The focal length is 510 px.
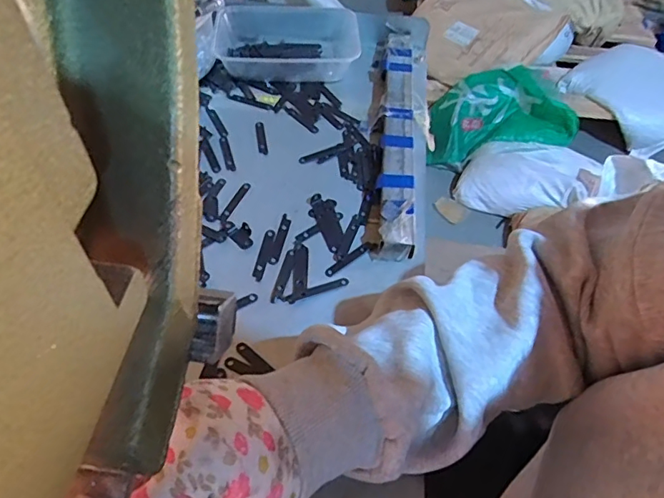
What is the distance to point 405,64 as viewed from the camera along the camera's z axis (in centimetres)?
59.2

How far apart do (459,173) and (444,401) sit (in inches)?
59.65

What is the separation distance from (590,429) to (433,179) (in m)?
1.46

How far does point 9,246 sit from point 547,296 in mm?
281

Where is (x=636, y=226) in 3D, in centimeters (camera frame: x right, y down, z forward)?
(17.1, -1.3, 28.6)

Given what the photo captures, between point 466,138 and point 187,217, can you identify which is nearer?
point 187,217

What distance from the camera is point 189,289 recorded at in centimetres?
15.5

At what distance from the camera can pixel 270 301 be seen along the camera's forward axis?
1.321 ft

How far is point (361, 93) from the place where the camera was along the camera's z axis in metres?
0.59

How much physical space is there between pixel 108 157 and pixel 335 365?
0.18 metres

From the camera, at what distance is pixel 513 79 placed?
1.71 metres

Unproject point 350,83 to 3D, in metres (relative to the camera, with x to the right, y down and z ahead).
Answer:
(0.022, -0.192, 0.599)

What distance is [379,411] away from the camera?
26.6 cm

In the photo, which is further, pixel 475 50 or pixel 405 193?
pixel 475 50

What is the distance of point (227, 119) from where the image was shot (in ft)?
1.78

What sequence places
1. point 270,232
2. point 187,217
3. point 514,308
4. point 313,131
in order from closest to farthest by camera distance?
point 187,217, point 514,308, point 270,232, point 313,131

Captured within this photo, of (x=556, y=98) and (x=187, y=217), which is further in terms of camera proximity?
(x=556, y=98)

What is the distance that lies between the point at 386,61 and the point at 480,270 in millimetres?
341

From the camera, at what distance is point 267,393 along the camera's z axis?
0.861 ft

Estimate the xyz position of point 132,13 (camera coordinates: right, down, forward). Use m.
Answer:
(-0.049, -0.058, 0.127)

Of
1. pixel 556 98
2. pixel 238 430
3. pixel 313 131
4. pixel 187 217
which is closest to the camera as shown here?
pixel 187 217

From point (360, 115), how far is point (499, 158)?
119.5 centimetres

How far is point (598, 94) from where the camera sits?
180.3 cm
